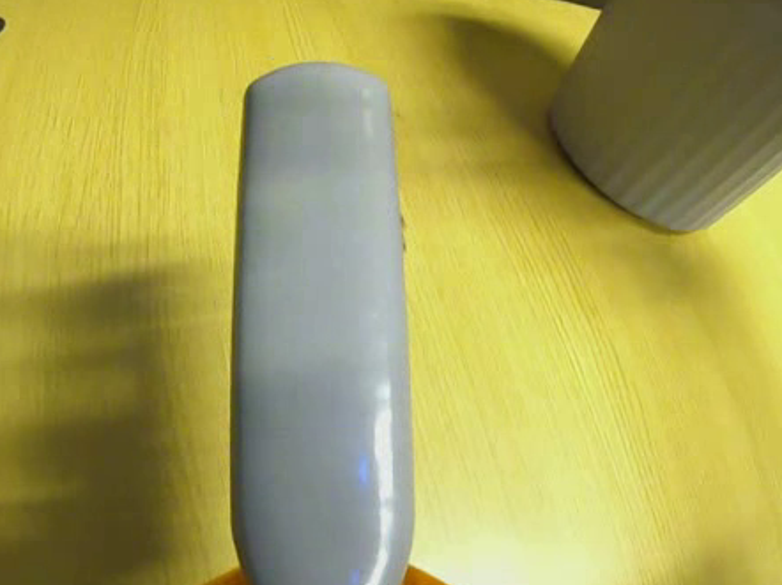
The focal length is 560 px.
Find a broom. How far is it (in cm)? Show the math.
Position in the image: (322, 354)
Edge pixels: (232, 500), (413, 498)
Apparent size = √((413 - 232)² + (500 - 498)²) = 181 px
Physical size ≈ 3.5 cm
Depth = focal length × physical size / apparent size = 560 × 3.5 / 181 = 10.8 cm
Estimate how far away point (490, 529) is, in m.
0.250
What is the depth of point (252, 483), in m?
0.104
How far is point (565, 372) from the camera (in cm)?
30.1
